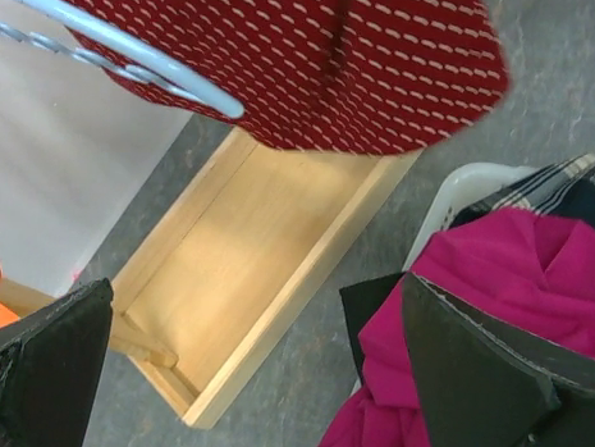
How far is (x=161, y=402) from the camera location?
2.123 feet

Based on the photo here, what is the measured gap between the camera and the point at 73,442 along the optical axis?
11.6cm

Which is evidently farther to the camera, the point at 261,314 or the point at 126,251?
the point at 126,251

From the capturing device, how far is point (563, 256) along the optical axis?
41.1 centimetres

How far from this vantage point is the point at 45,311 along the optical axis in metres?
0.112

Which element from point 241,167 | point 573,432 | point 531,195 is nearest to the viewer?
point 573,432

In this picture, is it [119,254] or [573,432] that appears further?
[119,254]

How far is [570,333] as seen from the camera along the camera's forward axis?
375 millimetres

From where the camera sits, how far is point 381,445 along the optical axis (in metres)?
0.401

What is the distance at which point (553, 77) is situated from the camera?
646mm

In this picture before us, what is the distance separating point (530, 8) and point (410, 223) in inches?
13.67

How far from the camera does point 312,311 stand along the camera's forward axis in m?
0.627

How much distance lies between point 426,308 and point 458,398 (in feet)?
0.083

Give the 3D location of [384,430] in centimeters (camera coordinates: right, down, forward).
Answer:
(6.9, 16.6, 40.5)

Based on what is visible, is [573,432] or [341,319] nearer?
[573,432]

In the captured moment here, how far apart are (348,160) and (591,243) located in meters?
0.339

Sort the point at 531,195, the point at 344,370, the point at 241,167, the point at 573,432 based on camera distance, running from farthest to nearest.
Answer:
the point at 241,167, the point at 344,370, the point at 531,195, the point at 573,432

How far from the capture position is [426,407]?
12.8 cm

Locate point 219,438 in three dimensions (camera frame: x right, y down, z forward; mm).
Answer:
(-95, 262, 601)

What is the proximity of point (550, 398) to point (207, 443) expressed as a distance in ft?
1.974

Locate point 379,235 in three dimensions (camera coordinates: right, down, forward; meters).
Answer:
(0.102, 0.015, 0.640)

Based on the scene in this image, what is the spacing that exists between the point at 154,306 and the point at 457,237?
17.80 inches

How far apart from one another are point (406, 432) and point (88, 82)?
605mm
